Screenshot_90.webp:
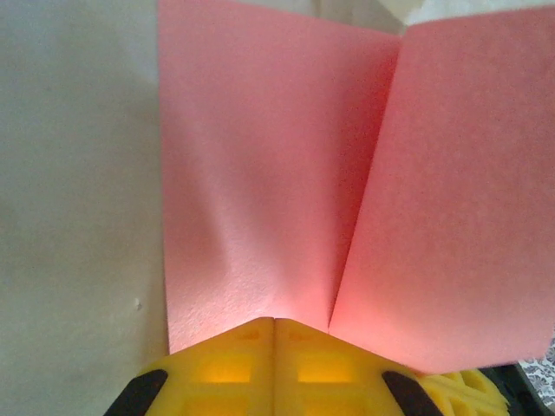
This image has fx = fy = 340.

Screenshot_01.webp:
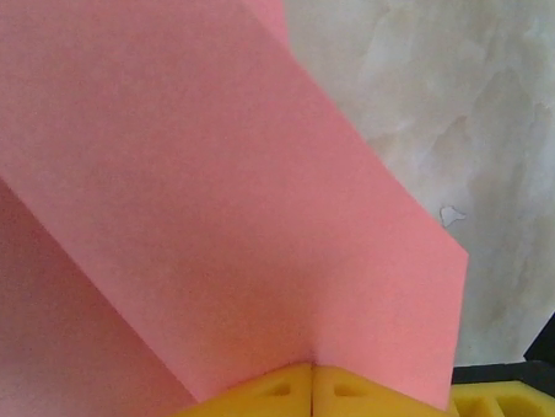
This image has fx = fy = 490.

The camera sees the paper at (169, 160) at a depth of 71 millimetres.
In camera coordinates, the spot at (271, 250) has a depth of 79 millimetres.
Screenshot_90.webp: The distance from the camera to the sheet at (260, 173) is 75 millimetres.
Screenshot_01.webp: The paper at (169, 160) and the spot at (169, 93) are 10 millimetres apart.
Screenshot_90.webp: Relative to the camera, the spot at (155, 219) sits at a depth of 63 millimetres.
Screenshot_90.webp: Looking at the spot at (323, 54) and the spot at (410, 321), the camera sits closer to the spot at (323, 54).
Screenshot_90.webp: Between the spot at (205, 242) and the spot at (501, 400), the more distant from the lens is the spot at (501, 400).
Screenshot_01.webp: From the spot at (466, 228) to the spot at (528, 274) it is 70 millimetres.
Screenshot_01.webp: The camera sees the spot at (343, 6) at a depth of 103 millimetres.
